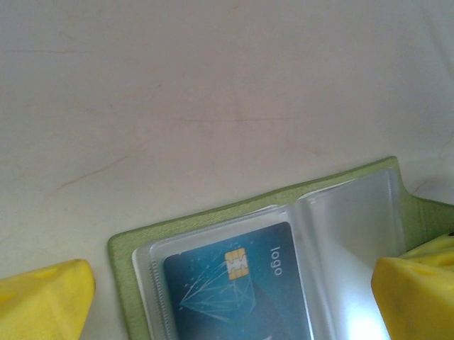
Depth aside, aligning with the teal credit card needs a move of 0.2 centimetres to the right and 2.4 centimetres down.
